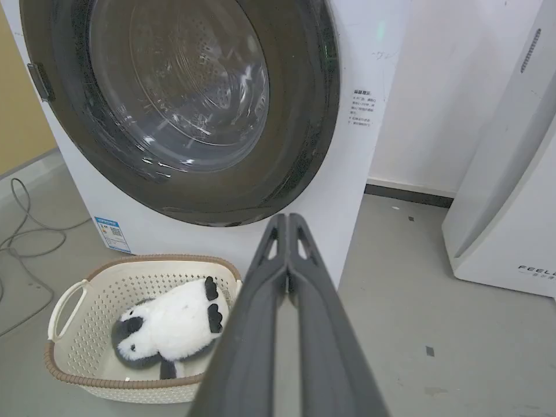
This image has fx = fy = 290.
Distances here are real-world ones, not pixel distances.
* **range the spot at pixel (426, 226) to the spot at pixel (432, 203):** 0.118 m.
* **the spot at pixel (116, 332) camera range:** 0.525 m.
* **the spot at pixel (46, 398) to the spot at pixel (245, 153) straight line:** 0.572 m.
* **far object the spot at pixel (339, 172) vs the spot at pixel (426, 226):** The spot at pixel (426, 226).
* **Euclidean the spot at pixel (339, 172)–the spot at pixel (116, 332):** 0.493 m.
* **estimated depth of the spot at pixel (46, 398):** 0.502 m.
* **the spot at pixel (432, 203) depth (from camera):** 0.978 m.
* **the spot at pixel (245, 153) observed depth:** 0.472 m.
